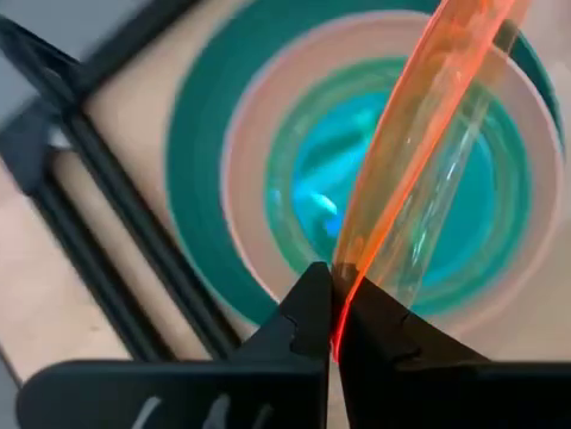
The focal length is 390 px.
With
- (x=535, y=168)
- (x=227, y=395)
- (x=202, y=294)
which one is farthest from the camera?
(x=202, y=294)

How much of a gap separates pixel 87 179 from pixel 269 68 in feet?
0.63

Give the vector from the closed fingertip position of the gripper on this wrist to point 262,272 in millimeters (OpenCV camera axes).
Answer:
(-26, 15, 126)

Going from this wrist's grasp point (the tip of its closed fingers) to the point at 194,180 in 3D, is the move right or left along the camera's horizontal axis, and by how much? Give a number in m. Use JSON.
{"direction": "left", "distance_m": 0.074}

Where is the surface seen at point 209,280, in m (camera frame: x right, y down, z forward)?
(-0.050, 0.044, 0.254)

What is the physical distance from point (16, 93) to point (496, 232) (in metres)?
0.41

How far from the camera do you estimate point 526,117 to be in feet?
0.73

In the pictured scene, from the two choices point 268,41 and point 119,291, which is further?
point 119,291

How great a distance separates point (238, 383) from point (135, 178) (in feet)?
1.03

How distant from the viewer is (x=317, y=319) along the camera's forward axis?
71mm

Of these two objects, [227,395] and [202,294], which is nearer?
[227,395]

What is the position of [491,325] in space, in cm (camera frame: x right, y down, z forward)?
(14.8, 8.0, 27.2)

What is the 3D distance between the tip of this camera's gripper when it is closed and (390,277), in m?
0.14

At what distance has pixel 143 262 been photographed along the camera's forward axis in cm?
31.8

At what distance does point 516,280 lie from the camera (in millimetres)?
217

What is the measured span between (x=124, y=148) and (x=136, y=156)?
0.043 ft

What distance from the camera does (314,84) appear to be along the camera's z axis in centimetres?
23.5

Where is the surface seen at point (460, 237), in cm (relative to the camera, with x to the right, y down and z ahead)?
(10.8, 1.4, 23.5)

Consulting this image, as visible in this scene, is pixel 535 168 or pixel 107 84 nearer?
pixel 535 168

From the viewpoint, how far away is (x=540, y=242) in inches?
8.54

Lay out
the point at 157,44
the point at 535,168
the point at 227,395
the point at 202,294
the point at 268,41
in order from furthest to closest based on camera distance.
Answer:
the point at 157,44, the point at 202,294, the point at 268,41, the point at 535,168, the point at 227,395

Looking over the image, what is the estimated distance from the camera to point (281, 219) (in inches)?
9.55

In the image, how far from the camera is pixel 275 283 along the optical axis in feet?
0.77

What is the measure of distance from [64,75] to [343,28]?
9.07 inches

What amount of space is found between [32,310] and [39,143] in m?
0.15

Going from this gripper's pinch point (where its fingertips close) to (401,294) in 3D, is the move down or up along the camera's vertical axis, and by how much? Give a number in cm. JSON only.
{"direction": "down", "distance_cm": 2.7}

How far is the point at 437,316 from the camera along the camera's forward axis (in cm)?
22.0
